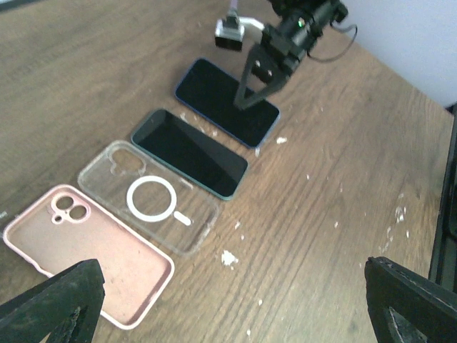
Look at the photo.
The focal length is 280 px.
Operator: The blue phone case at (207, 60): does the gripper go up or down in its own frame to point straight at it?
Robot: up
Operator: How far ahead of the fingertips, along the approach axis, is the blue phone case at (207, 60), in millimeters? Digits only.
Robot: 430
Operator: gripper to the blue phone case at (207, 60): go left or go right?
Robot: left
